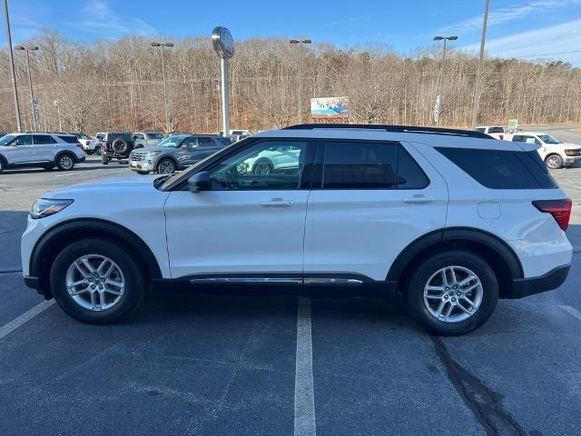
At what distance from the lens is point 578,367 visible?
316 cm

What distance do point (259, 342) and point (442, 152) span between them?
7.38ft

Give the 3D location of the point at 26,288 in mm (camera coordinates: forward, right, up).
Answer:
(4664, -2942, -785)

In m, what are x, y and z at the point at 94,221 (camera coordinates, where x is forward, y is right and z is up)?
(3.59, -1.68, -0.03)

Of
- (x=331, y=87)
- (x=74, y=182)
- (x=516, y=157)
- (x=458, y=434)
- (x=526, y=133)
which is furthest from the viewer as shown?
(x=331, y=87)

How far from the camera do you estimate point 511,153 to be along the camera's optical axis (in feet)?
11.8

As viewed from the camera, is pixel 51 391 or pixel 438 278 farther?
pixel 438 278

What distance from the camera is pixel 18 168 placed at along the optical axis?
65.3ft

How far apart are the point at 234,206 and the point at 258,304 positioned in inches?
50.9

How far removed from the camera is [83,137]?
3641 cm

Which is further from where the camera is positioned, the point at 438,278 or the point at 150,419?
the point at 438,278

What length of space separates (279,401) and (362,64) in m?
75.4

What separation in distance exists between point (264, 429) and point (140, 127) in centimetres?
7990

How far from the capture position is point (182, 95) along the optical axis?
74375 mm

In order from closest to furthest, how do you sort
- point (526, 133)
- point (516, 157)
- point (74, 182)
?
point (516, 157) → point (74, 182) → point (526, 133)

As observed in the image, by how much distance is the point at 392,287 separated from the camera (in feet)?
11.8

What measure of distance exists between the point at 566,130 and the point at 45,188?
63.9m

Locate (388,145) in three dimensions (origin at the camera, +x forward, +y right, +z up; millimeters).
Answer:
(3586, 845, 619)

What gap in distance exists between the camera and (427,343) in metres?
3.54

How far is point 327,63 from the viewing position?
259 ft

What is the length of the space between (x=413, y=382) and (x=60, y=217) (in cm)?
314

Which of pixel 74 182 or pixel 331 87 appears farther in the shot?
pixel 331 87

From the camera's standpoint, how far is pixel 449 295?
12.0 ft
